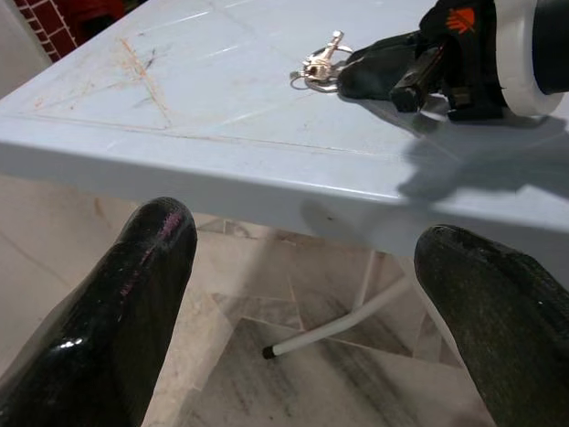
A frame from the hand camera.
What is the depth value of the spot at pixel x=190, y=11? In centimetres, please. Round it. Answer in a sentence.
In camera coordinates, the spot at pixel x=190, y=11 has a depth of 41 cm.
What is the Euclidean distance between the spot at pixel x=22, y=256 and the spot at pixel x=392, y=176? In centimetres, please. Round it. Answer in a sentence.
As the crow flies, the spot at pixel x=22, y=256 to the spot at pixel x=392, y=176 is 81 cm.
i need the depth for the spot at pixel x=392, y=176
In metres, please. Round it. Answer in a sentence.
Looking through the camera, the spot at pixel x=392, y=176 is about 0.19 m away.
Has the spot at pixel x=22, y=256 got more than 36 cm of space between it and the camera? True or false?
True.
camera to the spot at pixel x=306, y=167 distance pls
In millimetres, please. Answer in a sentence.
Looking through the camera, the spot at pixel x=306, y=167 is about 205 mm away.
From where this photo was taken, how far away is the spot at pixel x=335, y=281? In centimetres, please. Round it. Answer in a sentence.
Relative to the camera, the spot at pixel x=335, y=281 sits at a depth of 95 cm.
